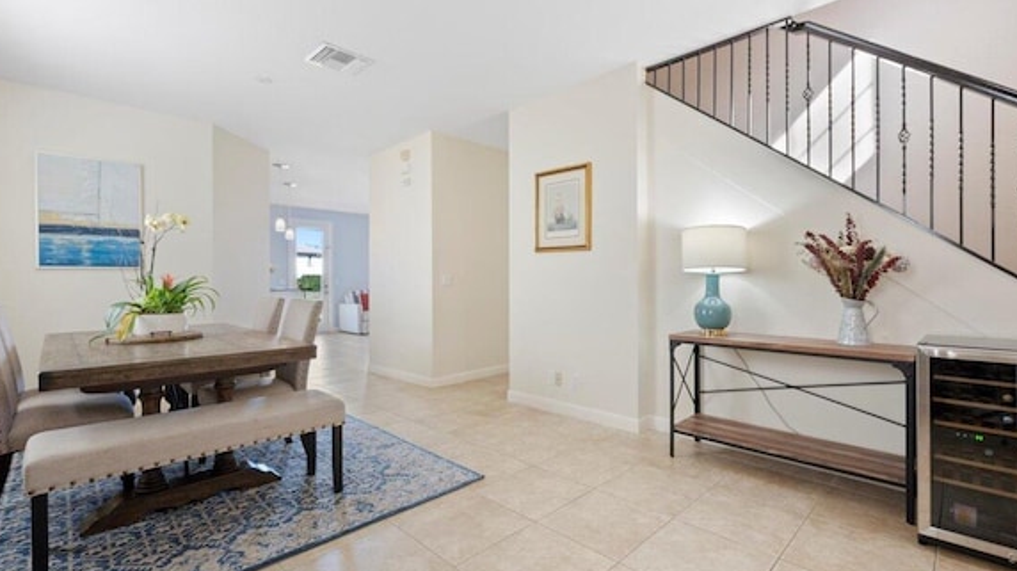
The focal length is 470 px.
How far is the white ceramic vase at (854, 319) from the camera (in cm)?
236.7
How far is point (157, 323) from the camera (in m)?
2.602
